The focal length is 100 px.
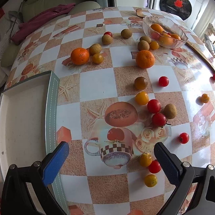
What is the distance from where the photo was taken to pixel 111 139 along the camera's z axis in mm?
152

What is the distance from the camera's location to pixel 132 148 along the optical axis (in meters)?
0.14

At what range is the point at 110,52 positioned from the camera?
0.661 ft

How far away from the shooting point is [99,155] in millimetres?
146

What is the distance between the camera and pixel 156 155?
0.09 meters

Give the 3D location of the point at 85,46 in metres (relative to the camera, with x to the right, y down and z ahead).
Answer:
(-0.055, -0.151, 0.215)

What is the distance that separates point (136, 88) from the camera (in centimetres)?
17.2

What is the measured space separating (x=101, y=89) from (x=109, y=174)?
0.14m

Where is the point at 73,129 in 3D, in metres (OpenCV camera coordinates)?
(-0.057, 0.036, 0.161)

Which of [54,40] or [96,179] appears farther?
[54,40]

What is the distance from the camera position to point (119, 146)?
0.483 ft

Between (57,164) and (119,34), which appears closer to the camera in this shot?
(57,164)

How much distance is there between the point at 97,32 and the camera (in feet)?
0.75

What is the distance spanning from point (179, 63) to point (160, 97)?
11.9 cm

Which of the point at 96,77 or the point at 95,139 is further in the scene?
the point at 96,77

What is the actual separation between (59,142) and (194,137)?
0.25m

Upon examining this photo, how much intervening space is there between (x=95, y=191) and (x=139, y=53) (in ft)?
0.84
